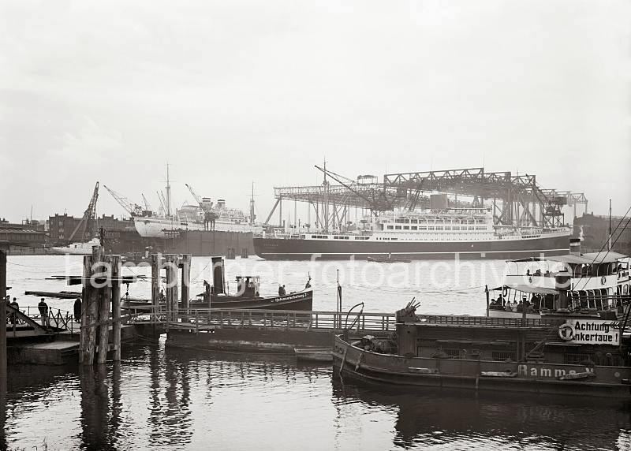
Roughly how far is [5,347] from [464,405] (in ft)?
48.0

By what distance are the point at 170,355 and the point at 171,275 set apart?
510 centimetres

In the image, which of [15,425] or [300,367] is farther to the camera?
[300,367]

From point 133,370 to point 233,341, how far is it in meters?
5.56

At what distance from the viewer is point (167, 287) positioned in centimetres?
3078

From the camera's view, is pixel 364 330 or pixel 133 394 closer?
pixel 133 394

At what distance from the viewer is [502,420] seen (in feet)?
61.3

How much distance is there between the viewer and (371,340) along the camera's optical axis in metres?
24.4

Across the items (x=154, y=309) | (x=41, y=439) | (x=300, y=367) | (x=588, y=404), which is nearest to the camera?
(x=41, y=439)

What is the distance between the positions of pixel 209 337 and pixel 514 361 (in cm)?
1483

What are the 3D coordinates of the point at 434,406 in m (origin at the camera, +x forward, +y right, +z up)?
(20.08, 4.04, -6.16)

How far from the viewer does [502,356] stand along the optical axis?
23312 millimetres

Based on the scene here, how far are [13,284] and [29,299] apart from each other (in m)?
18.8

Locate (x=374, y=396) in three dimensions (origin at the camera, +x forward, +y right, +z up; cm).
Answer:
(2134, 213, -621)

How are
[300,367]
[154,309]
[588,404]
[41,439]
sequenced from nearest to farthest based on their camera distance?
[41,439] → [588,404] → [300,367] → [154,309]

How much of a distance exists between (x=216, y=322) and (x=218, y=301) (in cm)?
426

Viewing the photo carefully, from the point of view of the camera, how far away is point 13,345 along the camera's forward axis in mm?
25328

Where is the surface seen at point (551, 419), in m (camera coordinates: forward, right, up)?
(18.75, 7.51, -6.18)

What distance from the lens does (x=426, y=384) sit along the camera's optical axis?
71.5 ft

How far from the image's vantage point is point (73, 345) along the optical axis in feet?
84.5

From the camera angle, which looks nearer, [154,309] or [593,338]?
[593,338]

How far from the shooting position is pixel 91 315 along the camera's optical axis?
2495 cm

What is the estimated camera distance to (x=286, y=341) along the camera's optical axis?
1131 inches
